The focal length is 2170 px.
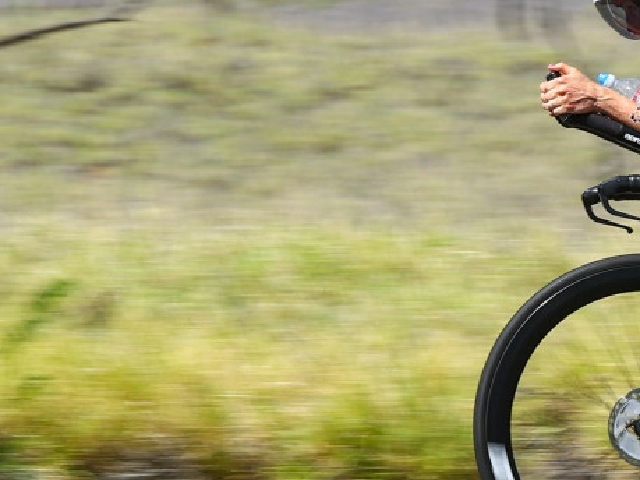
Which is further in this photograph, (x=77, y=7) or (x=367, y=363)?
(x=77, y=7)

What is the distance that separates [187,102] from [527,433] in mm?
14350

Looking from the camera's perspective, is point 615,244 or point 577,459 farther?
point 615,244

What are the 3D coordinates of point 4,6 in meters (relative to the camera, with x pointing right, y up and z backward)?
(-3.62, 2.69, -25.36)

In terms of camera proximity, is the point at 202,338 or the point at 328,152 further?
the point at 328,152

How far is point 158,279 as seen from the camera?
9.53 metres

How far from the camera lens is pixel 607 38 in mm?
22282

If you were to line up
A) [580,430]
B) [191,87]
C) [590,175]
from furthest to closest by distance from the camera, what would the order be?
[191,87]
[590,175]
[580,430]

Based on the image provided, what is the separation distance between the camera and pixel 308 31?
2250cm

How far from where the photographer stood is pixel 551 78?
16.9 ft

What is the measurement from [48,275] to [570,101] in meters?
4.72

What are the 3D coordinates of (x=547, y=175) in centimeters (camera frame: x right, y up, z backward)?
(168, 48, -1604)

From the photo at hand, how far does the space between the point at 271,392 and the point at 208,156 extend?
426 inches

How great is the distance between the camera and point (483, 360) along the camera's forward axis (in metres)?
7.57

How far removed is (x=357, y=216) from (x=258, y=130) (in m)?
5.85

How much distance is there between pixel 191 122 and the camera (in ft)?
62.4

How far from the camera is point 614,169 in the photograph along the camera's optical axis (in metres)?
15.1

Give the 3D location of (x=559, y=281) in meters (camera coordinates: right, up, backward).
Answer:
(0.59, -0.10, -5.34)

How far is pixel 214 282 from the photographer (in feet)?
31.1

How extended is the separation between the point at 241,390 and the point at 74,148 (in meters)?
11.1

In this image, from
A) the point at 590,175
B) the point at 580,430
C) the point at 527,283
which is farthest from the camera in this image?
the point at 590,175

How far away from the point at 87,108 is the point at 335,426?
42.5 feet

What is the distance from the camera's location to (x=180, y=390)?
7.02m
